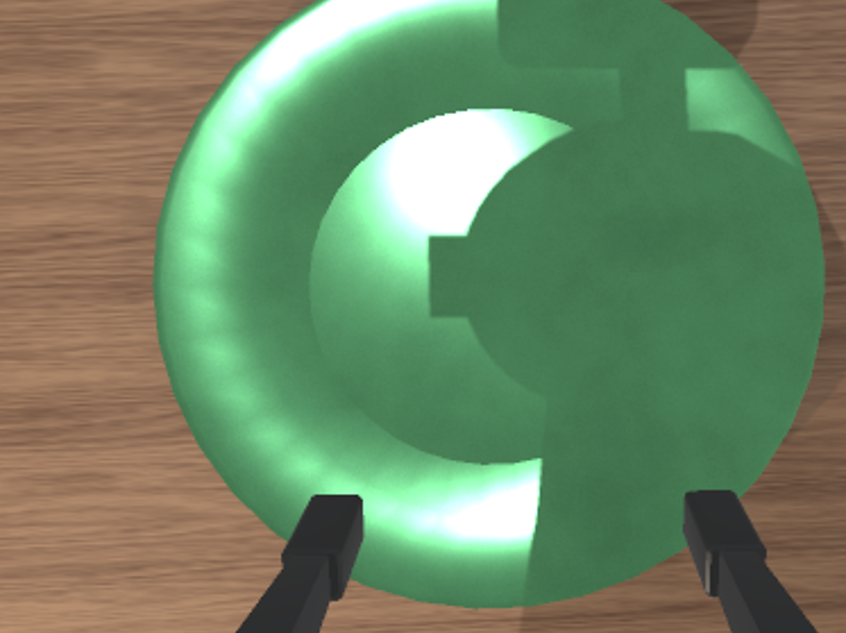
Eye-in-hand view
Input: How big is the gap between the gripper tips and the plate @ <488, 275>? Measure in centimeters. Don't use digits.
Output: Fifteen centimetres.
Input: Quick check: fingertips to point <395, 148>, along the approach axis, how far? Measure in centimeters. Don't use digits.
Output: Fifteen centimetres.
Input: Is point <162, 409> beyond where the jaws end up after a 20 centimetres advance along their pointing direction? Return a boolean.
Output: False
